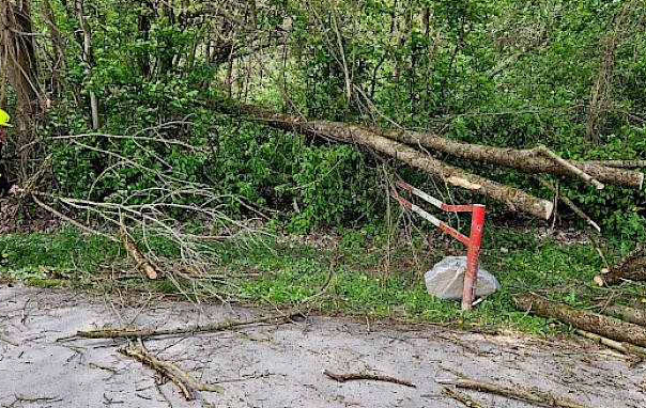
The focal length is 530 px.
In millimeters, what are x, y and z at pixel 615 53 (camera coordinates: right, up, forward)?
(4273, 2198, 7815)

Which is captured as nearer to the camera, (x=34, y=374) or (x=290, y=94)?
(x=34, y=374)

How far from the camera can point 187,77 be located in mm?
7733

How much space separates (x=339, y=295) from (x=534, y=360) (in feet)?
7.04

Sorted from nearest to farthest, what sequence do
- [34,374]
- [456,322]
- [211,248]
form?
[34,374] < [456,322] < [211,248]

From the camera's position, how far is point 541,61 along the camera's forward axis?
28.3 feet

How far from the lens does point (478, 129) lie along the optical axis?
761cm

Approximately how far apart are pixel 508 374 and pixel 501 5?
6.86 metres

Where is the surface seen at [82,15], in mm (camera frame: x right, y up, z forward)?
(-3436, 2701, 7410)

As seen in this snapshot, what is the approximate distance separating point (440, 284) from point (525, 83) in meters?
4.62

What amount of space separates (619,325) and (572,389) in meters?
1.28

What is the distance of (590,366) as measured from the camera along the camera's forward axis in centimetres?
438

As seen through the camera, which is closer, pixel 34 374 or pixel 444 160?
pixel 34 374

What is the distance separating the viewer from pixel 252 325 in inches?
192

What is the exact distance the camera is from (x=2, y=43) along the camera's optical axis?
7.33m

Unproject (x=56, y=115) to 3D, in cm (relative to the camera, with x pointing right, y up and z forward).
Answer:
(-394, 130, 764)

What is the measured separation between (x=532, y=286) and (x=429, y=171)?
5.88 feet

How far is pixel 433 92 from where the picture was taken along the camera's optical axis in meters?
7.64

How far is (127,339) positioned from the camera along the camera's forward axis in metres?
4.35

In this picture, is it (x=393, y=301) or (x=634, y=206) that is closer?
(x=393, y=301)

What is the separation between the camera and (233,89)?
8.73 metres

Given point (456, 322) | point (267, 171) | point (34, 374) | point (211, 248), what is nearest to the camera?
point (34, 374)

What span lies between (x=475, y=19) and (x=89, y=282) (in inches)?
241
